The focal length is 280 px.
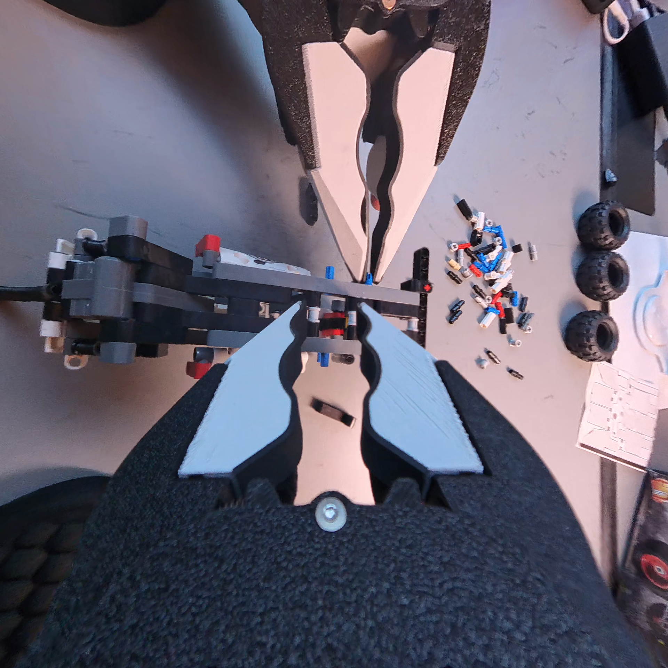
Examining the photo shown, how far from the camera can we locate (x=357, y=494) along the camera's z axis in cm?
22.8

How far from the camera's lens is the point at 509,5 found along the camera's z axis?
0.300 m

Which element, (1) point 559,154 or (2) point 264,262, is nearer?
(2) point 264,262

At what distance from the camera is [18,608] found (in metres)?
0.144

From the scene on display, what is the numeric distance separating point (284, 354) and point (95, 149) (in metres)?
0.200

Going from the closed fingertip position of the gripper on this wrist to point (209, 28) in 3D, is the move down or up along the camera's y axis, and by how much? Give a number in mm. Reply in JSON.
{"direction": "up", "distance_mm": 206}

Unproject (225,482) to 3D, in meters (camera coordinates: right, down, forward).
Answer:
(-0.024, 0.032, 0.061)

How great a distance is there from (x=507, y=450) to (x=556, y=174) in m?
0.388

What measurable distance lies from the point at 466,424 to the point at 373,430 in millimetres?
24

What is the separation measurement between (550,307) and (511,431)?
0.309 meters

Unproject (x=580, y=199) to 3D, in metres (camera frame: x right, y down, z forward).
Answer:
(0.290, -0.157, 0.329)

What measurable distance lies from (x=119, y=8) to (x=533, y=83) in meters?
0.387

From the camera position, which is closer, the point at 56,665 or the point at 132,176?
the point at 56,665

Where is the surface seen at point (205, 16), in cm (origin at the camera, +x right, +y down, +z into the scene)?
(-9.2, -22.8, 20.1)

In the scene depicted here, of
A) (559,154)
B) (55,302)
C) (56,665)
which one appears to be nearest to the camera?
(56,665)

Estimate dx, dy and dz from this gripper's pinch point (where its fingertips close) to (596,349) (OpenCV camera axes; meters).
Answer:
(0.273, 0.031, 0.139)

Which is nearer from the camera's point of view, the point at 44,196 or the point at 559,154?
the point at 44,196

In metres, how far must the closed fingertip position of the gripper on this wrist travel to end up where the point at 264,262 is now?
0.050

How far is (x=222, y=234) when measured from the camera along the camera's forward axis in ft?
0.661

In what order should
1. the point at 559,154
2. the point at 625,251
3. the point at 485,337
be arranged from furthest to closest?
the point at 625,251
the point at 559,154
the point at 485,337

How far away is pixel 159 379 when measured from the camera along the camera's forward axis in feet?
0.611

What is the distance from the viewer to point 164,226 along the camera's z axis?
190 millimetres

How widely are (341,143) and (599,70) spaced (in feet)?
1.526

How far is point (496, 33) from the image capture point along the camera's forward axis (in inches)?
11.56

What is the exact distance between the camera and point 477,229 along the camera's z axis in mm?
273

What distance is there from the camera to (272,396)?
0.082 meters

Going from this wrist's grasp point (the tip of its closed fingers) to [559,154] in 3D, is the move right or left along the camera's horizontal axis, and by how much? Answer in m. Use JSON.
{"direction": "right", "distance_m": 0.258}
